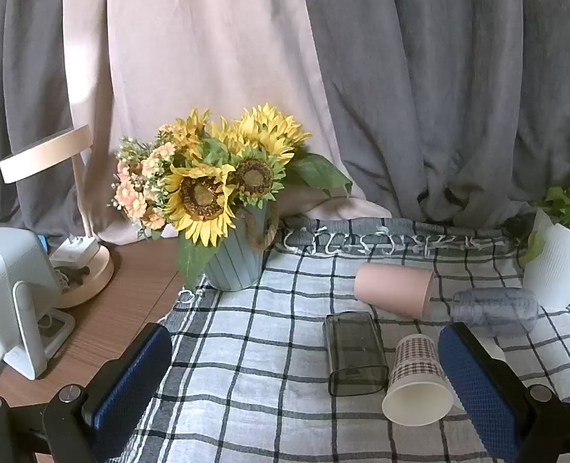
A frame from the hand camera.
Operator: Give the 3D distance separating point (106, 403) and point (546, 168).
1: 983 millimeters 2: 674 millimeters 3: 463 millimeters 4: 317 millimeters
Robot: 2: 674 millimeters
Operator: Compare the depth of point (91, 440) and point (317, 122). Which is farther?
1: point (317, 122) 2: point (91, 440)
Robot: 1: point (317, 122)
Operator: Find the distance between point (143, 171) and the camera.
1: 598 millimeters 2: 354 millimeters
Robot: 2: 354 millimeters
Operator: Point (189, 421) and point (455, 95): which one is nearer to the camera?
1: point (455, 95) 2: point (189, 421)
Robot: 2: point (189, 421)
